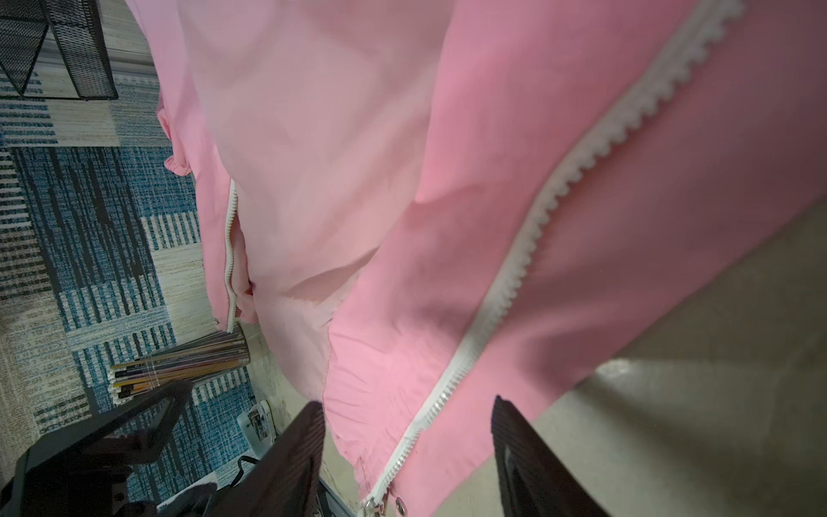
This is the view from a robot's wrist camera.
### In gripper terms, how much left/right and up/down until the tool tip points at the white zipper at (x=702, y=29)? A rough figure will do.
In the wrist camera view, aligning the jaws with the white zipper at (x=702, y=29) takes a move of 5cm to the right and 10cm up.

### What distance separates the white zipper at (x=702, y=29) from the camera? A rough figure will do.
The camera depth at the white zipper at (x=702, y=29) is 5cm.

